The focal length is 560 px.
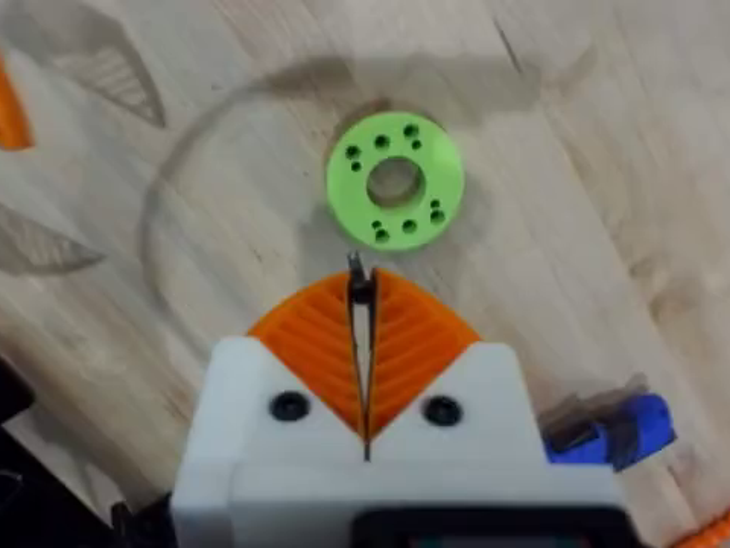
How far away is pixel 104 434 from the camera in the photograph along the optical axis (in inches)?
16.57

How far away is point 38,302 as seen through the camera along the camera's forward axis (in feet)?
1.250

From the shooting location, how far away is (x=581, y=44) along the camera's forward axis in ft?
1.155

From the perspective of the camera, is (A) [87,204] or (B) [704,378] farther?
(B) [704,378]

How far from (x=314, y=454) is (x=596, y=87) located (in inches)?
12.89

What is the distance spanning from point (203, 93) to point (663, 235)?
0.330m

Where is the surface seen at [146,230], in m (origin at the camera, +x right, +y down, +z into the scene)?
(-0.147, -0.029, 0.370)

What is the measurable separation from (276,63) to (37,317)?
0.242m

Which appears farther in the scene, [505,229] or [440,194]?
[505,229]

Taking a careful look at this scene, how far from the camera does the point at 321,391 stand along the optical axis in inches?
6.05

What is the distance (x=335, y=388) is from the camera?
0.155 m

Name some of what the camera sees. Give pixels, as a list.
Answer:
- thin dark screw (356, 280)

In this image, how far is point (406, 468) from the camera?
11.7 cm

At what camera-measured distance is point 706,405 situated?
0.455 metres

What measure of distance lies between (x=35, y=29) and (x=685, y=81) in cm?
40.6

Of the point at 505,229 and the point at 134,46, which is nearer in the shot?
the point at 134,46

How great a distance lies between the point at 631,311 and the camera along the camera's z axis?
1.379 feet

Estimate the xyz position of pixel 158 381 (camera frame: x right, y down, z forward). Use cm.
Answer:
(-15.3, 7.9, 40.9)
